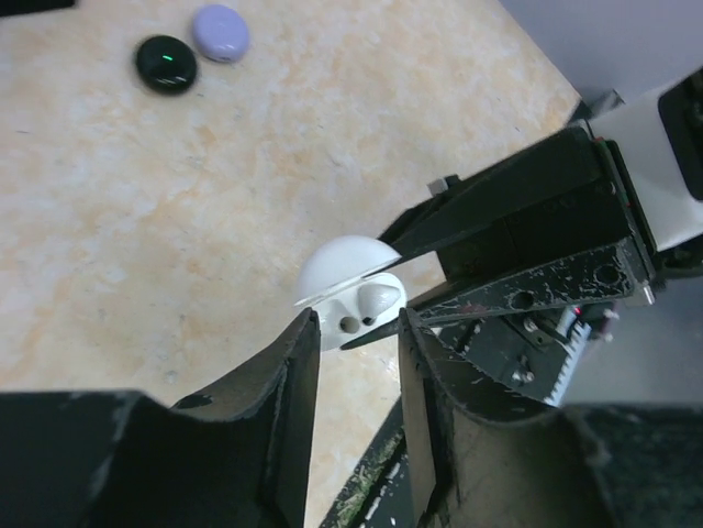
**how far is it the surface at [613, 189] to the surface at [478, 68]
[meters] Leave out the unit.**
0.412

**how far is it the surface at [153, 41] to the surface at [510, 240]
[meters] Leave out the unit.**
0.320

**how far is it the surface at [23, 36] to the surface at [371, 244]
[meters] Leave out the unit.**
0.341

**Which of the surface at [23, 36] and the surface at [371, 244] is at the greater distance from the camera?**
surface at [23, 36]

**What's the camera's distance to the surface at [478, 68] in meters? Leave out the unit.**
0.512

